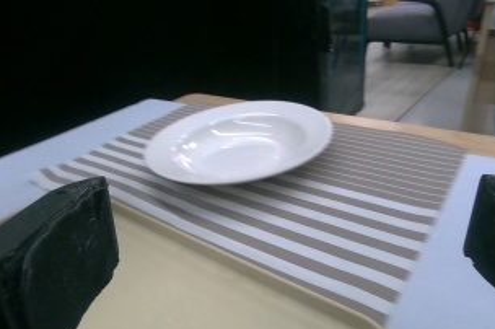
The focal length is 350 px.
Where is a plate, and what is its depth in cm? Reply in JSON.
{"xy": [238, 142], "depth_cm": 45.7}
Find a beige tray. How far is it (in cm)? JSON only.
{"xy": [197, 323], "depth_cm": 23.6}
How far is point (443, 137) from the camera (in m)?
0.464
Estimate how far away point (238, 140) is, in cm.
45.9
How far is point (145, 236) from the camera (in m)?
0.319
